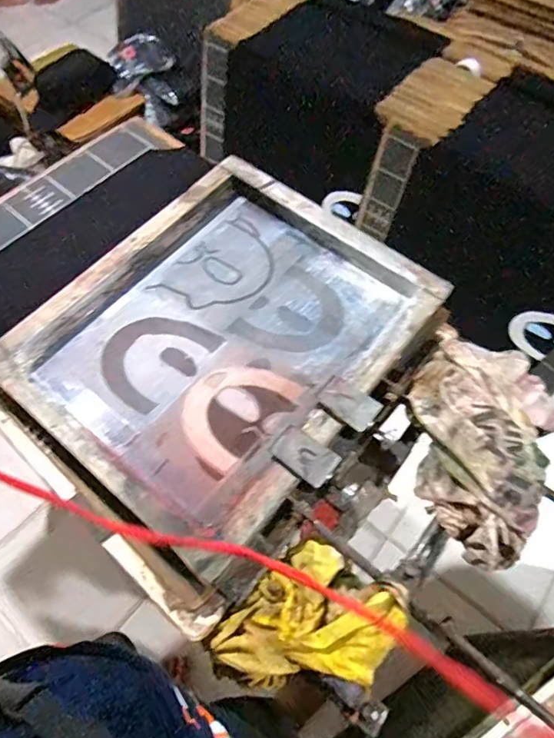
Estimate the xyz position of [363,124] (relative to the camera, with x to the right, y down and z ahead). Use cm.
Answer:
(33.0, -93.5, 191.5)

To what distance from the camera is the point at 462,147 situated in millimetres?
1388

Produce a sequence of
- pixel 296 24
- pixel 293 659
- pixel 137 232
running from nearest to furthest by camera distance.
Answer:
pixel 293 659 < pixel 137 232 < pixel 296 24

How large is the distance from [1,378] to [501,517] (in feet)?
2.288

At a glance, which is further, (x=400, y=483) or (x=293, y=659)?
(x=400, y=483)

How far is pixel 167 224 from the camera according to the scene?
86.1 centimetres

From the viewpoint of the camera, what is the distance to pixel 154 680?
401mm

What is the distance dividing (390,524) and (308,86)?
4.960ft

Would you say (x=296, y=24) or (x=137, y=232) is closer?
(x=137, y=232)

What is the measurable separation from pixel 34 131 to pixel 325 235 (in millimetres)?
1603

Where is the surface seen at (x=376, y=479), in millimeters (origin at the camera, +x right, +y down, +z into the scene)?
(142, 159, 723)

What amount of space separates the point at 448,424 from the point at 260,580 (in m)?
0.312

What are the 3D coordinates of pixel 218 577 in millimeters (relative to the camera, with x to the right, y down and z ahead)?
(-75, 263, 625)

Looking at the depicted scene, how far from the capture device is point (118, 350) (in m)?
0.775

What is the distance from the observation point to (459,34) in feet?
5.337

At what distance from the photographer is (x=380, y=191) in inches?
58.82

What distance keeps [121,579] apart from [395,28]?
1.910 meters

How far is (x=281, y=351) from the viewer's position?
788mm

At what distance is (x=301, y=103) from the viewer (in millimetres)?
1821

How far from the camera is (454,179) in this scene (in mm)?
1449

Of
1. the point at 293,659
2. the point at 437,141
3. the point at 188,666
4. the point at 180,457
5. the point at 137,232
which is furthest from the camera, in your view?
the point at 437,141

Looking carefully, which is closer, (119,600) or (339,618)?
(339,618)

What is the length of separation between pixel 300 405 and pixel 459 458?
0.230 metres
